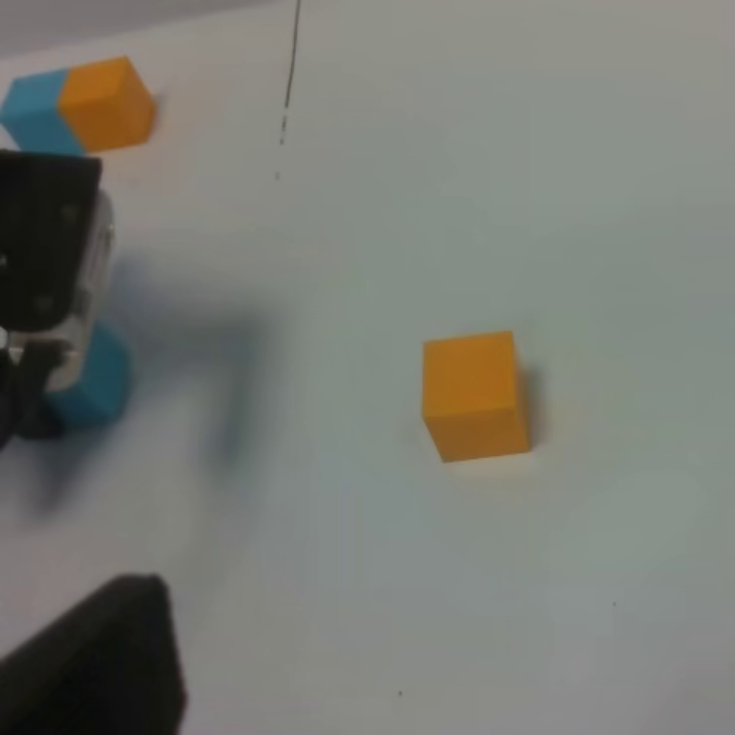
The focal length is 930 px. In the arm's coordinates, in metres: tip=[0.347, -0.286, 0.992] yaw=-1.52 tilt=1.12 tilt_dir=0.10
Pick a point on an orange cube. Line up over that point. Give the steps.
Orange cube: pixel (476, 395)
Spot straight below the gripper: below the picture
Error right in the picture ≈ -0.017 m
Error up in the picture ≈ 0.156 m
Picture right, in the arm's axes = (cos(yaw), sin(yaw)) = (cos(-1.52), sin(-1.52)) = (0.051, -0.999)
Picture up, in the arm's axes = (-sin(yaw), cos(yaw)) = (0.999, 0.051)
Move = error right · picture right + error up · picture up = -0.017 · (0.051, -0.999) + 0.156 · (0.999, 0.051) = (0.155, 0.025) m
New position = tip + move = (0.347, -0.286) + (0.155, 0.025) = (0.502, -0.261) m
Length of the move = √(0.155² + 0.025²) = 0.157 m
Lined up before the move (within 0.02 m)? 0.157 ≥ 0.02, so no
